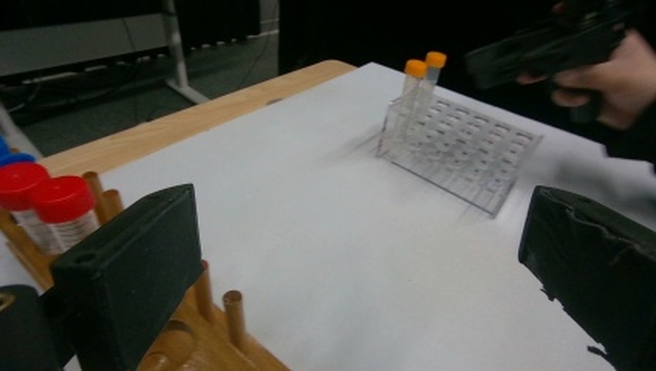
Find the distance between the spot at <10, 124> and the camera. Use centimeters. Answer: Depth: 129.5 cm.
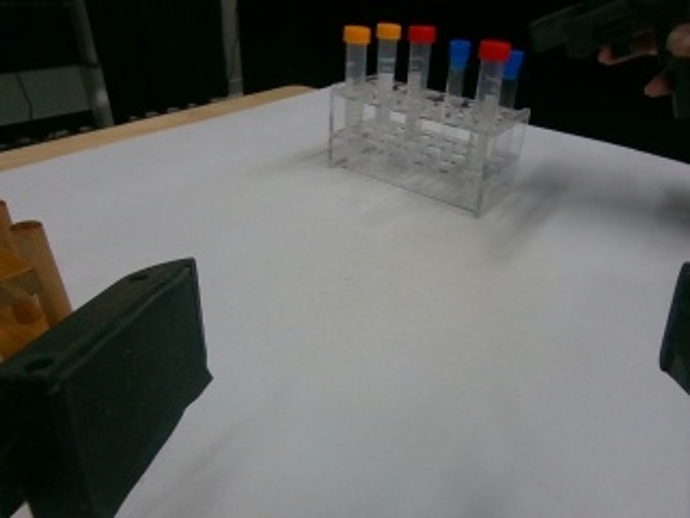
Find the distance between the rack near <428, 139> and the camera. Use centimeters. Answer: Depth: 37.7 cm.
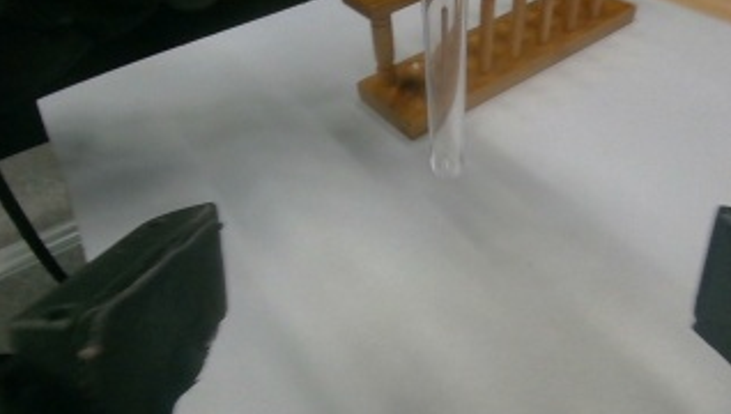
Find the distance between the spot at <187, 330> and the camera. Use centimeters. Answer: Depth: 7.8 cm.
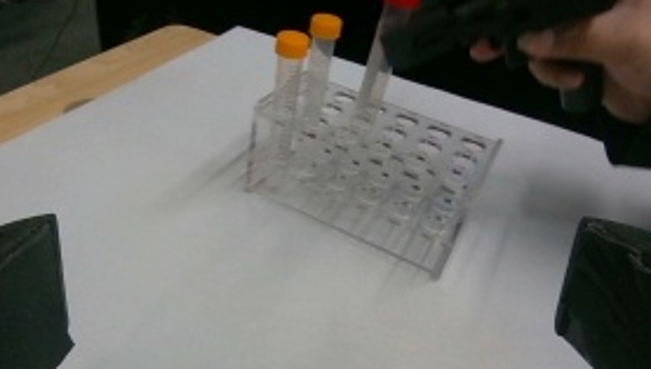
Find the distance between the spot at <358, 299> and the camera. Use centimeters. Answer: Depth: 32.0 cm.
